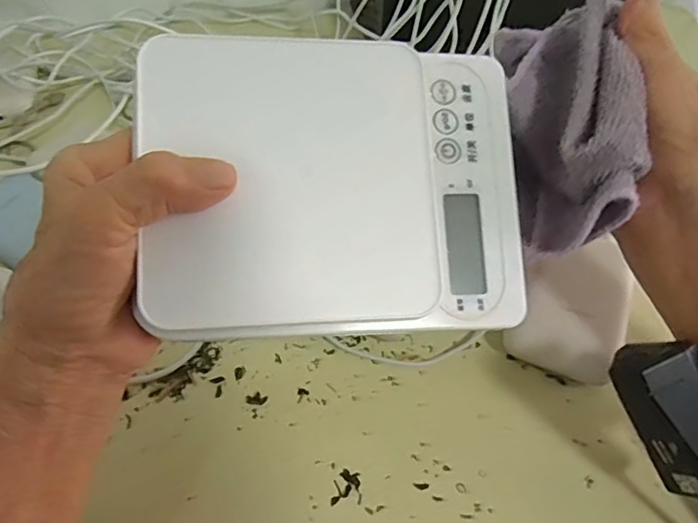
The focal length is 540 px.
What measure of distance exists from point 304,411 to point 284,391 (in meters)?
0.02

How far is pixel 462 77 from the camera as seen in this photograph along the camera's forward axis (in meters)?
0.27

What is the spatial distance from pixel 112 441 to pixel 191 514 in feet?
0.20

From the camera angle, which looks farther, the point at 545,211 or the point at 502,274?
the point at 545,211

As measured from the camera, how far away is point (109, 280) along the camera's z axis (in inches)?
7.87

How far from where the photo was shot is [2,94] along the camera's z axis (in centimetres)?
45.9

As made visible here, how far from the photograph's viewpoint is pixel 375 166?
23.7 centimetres

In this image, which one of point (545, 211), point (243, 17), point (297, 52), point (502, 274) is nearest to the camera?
point (297, 52)

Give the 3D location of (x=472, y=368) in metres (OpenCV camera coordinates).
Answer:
(0.074, 0.064, 0.325)

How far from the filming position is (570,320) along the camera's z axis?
0.32m

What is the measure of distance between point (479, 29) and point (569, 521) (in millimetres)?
395

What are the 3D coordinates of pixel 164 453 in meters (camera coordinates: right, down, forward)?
(-0.101, 0.105, 0.291)

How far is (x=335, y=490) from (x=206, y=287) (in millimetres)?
136

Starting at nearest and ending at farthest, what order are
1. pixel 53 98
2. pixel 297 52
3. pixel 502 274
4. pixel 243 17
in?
pixel 297 52 < pixel 502 274 < pixel 53 98 < pixel 243 17

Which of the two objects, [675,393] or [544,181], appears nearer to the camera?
[675,393]

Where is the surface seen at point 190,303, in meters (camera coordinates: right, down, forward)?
(-0.063, 0.017, 0.212)

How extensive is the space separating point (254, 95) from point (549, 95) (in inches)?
6.62

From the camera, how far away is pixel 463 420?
0.31m

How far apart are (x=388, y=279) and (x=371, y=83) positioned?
86mm

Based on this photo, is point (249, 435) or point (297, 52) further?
point (249, 435)

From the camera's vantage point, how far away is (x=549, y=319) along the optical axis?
1.056 ft

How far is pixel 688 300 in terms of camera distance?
258mm

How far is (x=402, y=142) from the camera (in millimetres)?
238
